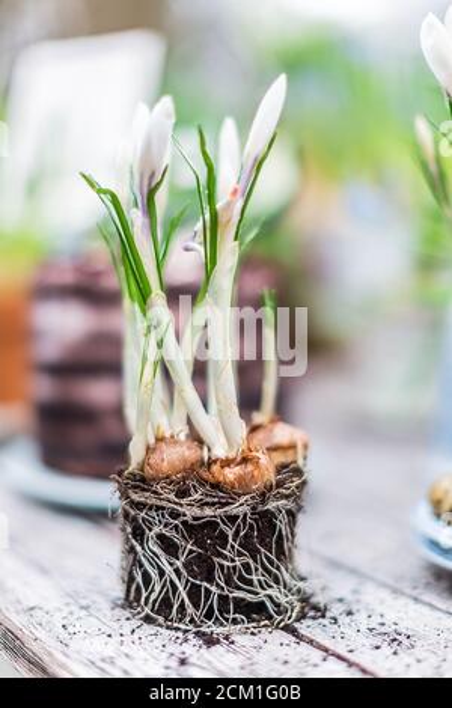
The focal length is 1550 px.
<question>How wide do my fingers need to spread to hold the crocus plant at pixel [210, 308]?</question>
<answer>about 55mm</answer>
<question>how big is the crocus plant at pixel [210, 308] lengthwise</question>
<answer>about 138mm</answer>
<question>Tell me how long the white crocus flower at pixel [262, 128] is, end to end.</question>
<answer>about 45mm</answer>
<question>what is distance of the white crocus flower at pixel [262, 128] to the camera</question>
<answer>about 562mm</answer>
